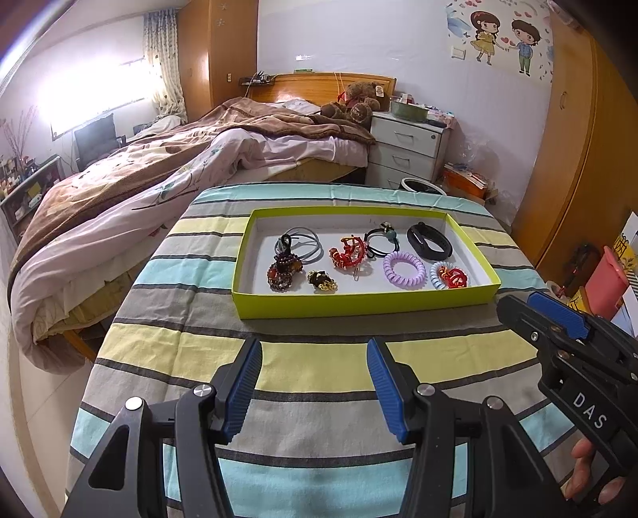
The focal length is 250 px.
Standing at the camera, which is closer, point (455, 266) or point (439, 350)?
point (439, 350)

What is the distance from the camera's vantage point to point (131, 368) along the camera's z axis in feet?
0.528

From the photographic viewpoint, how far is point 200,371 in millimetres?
175

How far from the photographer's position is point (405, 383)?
0.080m

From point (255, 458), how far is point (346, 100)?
1.724 metres

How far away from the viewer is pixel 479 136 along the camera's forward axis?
110.1 cm

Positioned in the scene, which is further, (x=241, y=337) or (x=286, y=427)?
(x=241, y=337)

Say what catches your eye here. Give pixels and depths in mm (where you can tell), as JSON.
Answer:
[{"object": "purple spiral hair tie", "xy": [404, 269]}, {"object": "red clip", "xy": [348, 250], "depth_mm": 267}, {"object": "black wristband", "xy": [429, 241]}, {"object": "red charm", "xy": [449, 276], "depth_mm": 245}, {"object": "bed", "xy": [168, 175]}, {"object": "striped table", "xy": [319, 406], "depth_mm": 163}]

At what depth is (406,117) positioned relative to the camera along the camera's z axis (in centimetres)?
100.6

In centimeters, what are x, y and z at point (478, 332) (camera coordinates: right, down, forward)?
(16.9, 5.5, 21.0)

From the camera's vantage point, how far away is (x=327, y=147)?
3.232 feet

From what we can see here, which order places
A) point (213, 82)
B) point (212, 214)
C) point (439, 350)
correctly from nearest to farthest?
point (439, 350) → point (212, 214) → point (213, 82)

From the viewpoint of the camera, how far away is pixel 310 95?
1584mm

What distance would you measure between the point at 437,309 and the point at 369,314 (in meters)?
0.076

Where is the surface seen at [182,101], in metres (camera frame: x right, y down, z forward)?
(-1.442, -1.904, 1.815)

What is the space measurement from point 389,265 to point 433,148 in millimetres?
1116

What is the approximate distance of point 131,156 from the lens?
0.963m

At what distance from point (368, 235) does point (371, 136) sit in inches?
45.11
